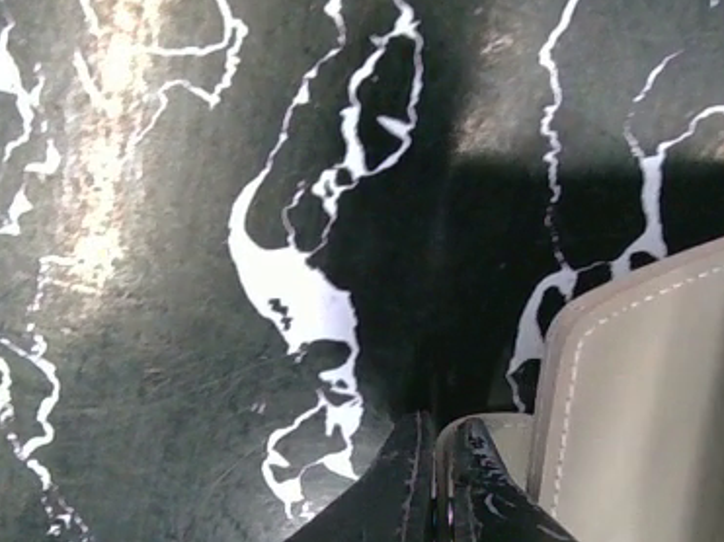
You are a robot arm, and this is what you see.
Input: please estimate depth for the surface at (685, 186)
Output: The surface at (685, 186) sits about 131 millimetres away.
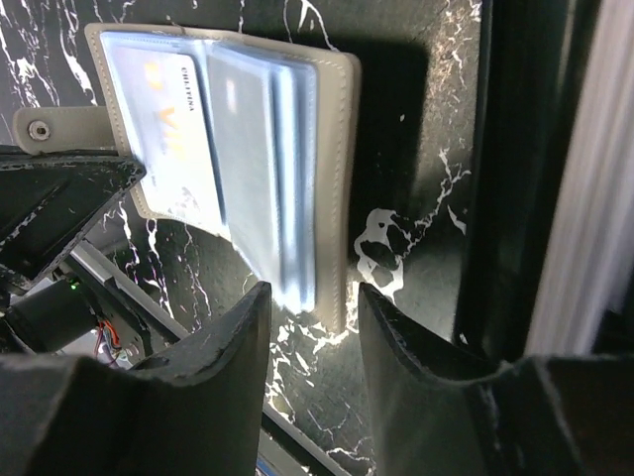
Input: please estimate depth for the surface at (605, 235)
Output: The surface at (605, 235) sits about 97 millimetres away.
